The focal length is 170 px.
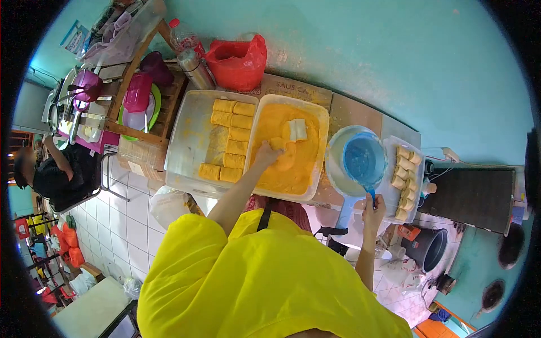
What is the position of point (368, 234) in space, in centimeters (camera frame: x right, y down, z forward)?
(24.0, 16.0, 37.6)

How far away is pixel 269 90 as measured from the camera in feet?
2.033

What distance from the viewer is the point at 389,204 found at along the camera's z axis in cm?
67.7

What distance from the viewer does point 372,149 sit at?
540 mm

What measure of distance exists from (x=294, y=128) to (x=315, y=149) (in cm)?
10.3

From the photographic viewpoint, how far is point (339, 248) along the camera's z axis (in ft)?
4.157

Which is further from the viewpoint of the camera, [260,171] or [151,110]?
[151,110]

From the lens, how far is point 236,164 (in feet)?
1.908

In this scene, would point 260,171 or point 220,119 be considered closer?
point 260,171

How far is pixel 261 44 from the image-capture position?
430mm

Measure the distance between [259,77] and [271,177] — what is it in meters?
0.353

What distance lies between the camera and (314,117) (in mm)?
591

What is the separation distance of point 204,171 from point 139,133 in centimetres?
26.8

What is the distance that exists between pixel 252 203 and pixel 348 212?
0.369m

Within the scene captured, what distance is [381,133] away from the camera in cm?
65.2

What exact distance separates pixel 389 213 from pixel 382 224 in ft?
0.639

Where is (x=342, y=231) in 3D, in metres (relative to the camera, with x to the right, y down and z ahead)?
(0.233, 0.204, 0.533)

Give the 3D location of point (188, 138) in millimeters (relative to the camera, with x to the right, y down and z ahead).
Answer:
(-326, -126, 594)

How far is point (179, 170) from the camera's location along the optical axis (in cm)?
59.5

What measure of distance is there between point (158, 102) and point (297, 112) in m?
0.519
